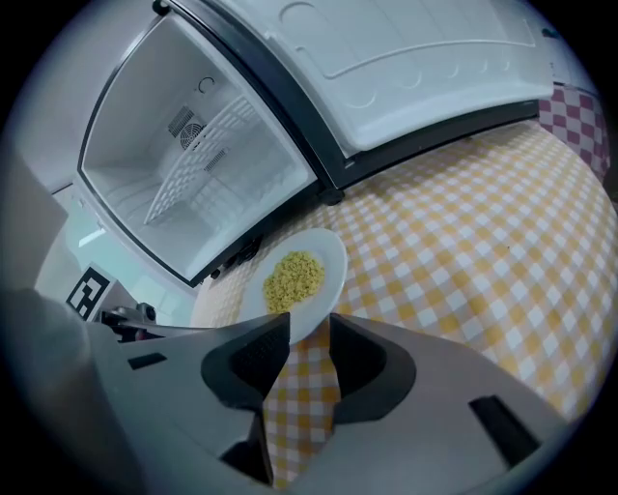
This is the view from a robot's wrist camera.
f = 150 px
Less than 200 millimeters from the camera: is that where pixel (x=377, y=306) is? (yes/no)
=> yes
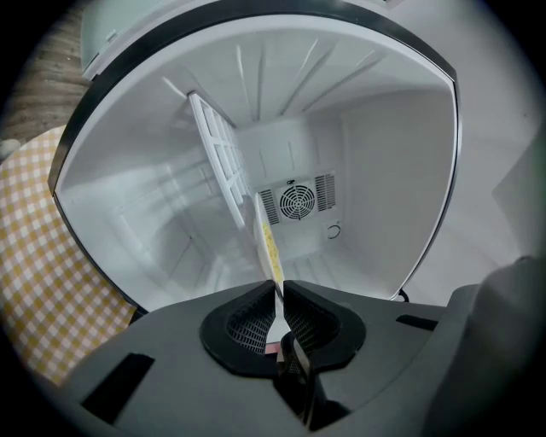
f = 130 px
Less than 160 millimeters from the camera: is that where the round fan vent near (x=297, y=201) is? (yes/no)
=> no
